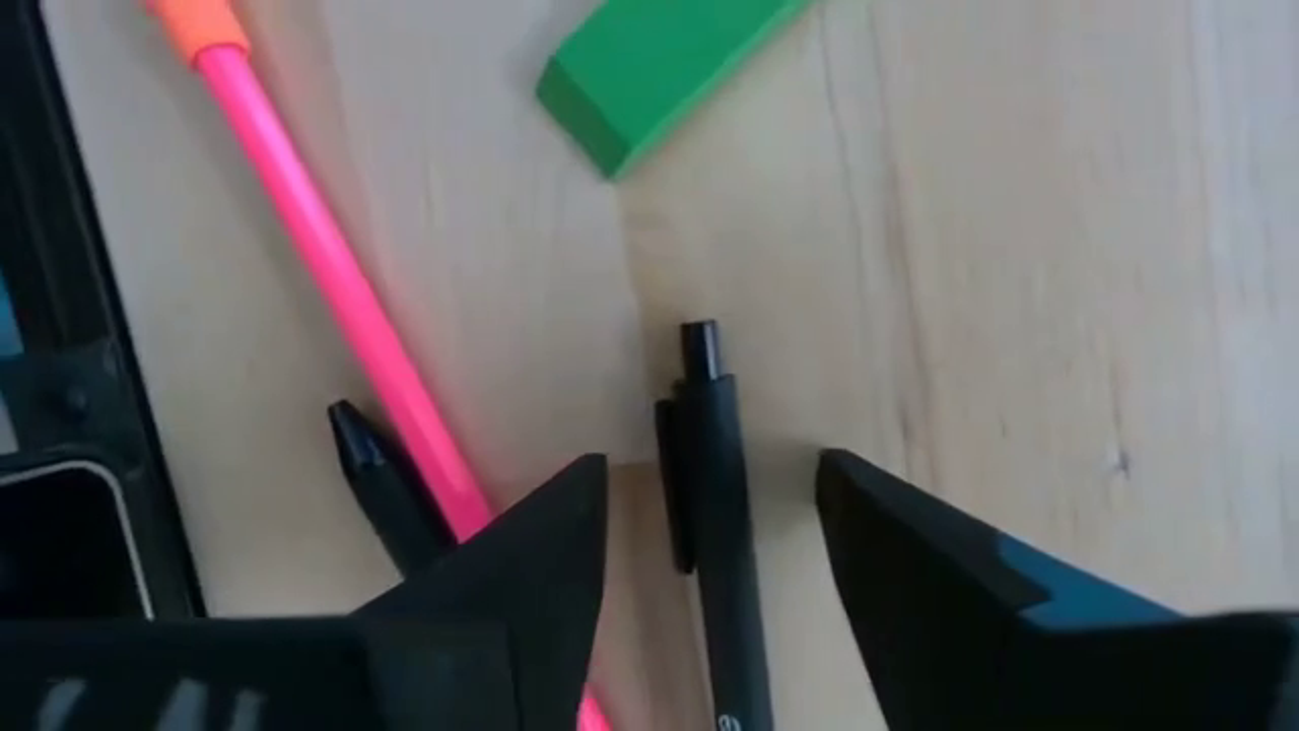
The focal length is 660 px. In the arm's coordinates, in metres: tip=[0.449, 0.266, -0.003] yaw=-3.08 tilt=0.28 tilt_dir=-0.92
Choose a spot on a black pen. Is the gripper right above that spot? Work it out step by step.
Black pen: pixel (715, 533)
Going straight down, the gripper lands at: (727, 479)
Gap right in the image ≈ -0.001 m
Gap up in the image ≈ -0.006 m
Image right, in the arm's axes = (cos(yaw), sin(yaw)) = (cos(-3.08), sin(-3.08)) = (-0.998, -0.062)
Image up, in the arm's axes = (-sin(yaw), cos(yaw)) = (0.062, -0.998)
Move = gap right × image right + gap up × image up = -0.001 × (-0.998, -0.062) + (-0.006) × (0.062, -0.998) = (0.001, 0.006) m
Target = tip + move = (0.449, 0.266) + (0.001, 0.006) = (0.450, 0.272) m
Length of the move = √(0.001² + 0.006²) = 0.006 m
Lined up (within 0.02 m)? 0.006 < 0.02, so yes
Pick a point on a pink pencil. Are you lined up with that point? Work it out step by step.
Pink pencil: pixel (325, 242)
Going straight down, the gripper lands at: (727, 479)
Gap right in the image ≈ -0.063 m
Gap up in the image ≈ 0.039 m
Image right, in the arm's axes = (cos(yaw), sin(yaw)) = (cos(-3.08), sin(-3.08)) = (-0.998, -0.062)
Image up, in the arm's axes = (-sin(yaw), cos(yaw)) = (0.062, -0.998)
Move = gap right × image right + gap up × image up = -0.063 × (-0.998, -0.062) + 0.039 × (0.062, -0.998) = (0.065, -0.035) m
Target = tip + move = (0.449, 0.266) + (0.065, -0.035) = (0.514, 0.231) m
Length of the move = √(0.065² + (-0.035)²) = 0.074 m
Lined up (within 0.02 m)? 0.074 ≥ 0.02, so no
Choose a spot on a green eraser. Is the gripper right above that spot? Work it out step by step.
Green eraser: pixel (660, 59)
Going straight down, the gripper lands at: (727, 479)
Gap right in the image ≈ -0.010 m
Gap up in the image ≈ 0.064 m
Image right, in the arm's axes = (cos(yaw), sin(yaw)) = (cos(-3.08), sin(-3.08)) = (-0.998, -0.062)
Image up, in the arm's axes = (-sin(yaw), cos(yaw)) = (0.062, -0.998)
Move = gap right × image right + gap up × image up = -0.010 × (-0.998, -0.062) + 0.064 × (0.062, -0.998) = (0.014, -0.063) m
Target = tip + move = (0.449, 0.266) + (0.014, -0.063) = (0.463, 0.203) m
Length of the move = √(0.014² + (-0.063)²) = 0.065 m
Lined up (within 0.02 m)? 0.065 ≥ 0.02, so no
